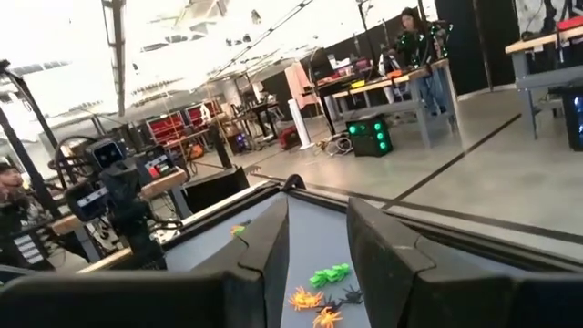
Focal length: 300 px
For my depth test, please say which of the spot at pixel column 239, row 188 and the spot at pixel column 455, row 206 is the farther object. Of the spot at pixel column 239, row 188 and the spot at pixel column 455, row 206, the one farther from the camera is the spot at pixel column 239, row 188.
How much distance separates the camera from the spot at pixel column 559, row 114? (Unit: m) Along the camera's viewing axis, the spot at pixel column 559, row 114 is 2.90 meters out.
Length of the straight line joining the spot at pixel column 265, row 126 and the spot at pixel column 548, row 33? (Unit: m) The real-world distance between the spot at pixel column 265, row 126 and the spot at pixel column 548, row 33 is approximately 3.93 meters.
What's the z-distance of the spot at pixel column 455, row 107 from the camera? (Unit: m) The range from the camera to the spot at pixel column 455, row 107 is 3.69 meters.
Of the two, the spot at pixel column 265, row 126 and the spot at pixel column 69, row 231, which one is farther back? Between the spot at pixel column 265, row 126 and the spot at pixel column 69, row 231, the greater distance from the camera belongs to the spot at pixel column 265, row 126.
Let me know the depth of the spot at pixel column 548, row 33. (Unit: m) The spot at pixel column 548, row 33 lies at roughly 2.30 meters from the camera.
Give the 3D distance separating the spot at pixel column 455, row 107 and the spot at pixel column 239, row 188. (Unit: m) The spot at pixel column 455, row 107 and the spot at pixel column 239, row 188 are 2.85 meters apart.
